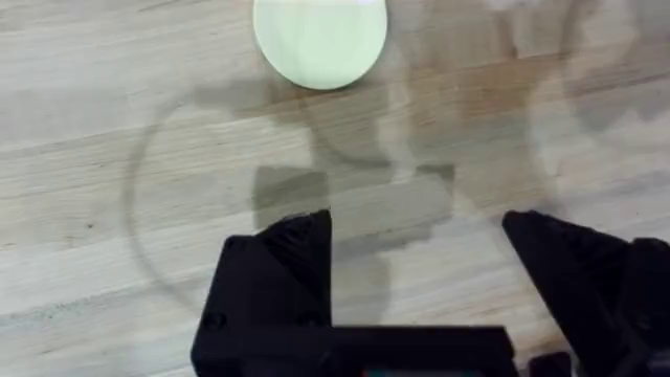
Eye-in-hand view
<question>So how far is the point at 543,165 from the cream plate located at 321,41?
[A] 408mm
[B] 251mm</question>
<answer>B</answer>
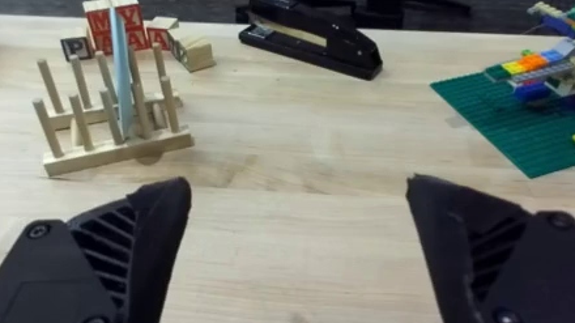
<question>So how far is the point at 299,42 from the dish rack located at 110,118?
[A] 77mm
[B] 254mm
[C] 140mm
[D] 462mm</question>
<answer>B</answer>
